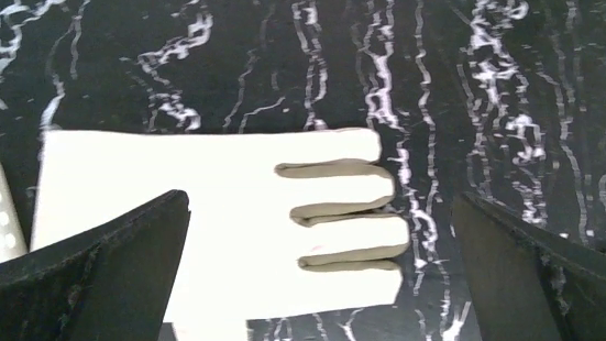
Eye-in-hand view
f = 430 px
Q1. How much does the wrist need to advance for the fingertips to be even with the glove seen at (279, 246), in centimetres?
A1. Approx. 6.2 centimetres

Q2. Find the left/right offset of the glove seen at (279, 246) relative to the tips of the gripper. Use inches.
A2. 1.2 inches to the left

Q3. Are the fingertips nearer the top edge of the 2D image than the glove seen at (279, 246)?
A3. Yes

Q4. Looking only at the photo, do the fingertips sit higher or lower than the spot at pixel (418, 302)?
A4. Higher

